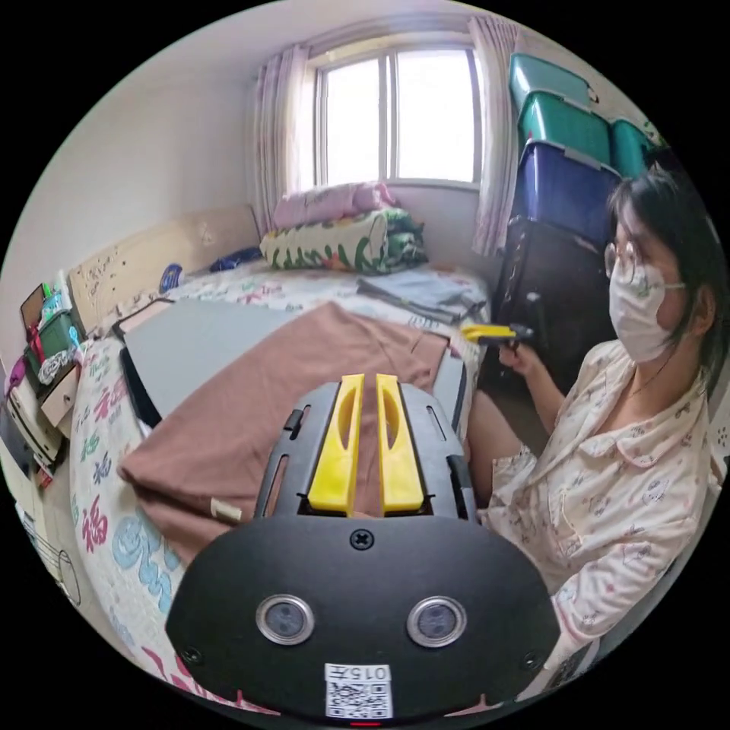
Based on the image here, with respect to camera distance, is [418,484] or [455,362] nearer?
[418,484]

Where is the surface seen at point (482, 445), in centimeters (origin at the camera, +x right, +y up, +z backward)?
(31.3, -19.7, -51.6)

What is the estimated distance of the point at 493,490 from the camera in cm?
45.4

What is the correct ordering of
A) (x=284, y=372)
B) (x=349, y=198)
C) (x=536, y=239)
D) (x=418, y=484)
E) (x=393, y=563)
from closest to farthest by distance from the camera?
(x=393, y=563) → (x=418, y=484) → (x=284, y=372) → (x=536, y=239) → (x=349, y=198)

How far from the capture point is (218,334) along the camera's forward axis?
53.2 cm

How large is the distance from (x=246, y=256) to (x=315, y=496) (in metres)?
2.131

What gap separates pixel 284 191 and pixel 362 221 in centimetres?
107.1

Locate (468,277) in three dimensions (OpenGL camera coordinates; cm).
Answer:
(53.1, 50.1, -98.9)

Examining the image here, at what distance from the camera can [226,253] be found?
1.646 meters

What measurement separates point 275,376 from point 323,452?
1.035 ft

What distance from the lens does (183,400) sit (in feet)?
1.091

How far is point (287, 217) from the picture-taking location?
112.8 cm

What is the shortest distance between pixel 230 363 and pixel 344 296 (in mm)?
463

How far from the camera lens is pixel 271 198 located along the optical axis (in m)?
1.391

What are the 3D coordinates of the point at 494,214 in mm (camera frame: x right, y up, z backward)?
(665, 831, -818)

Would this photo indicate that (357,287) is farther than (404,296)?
Yes

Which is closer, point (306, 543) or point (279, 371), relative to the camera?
point (306, 543)

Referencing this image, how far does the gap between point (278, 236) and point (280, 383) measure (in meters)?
1.269

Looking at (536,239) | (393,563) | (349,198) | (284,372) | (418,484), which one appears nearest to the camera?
(393,563)

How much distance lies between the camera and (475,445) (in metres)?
0.526

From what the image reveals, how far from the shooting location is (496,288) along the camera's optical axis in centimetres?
108.1

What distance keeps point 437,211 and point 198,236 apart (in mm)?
2043

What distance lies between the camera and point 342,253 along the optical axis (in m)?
0.957
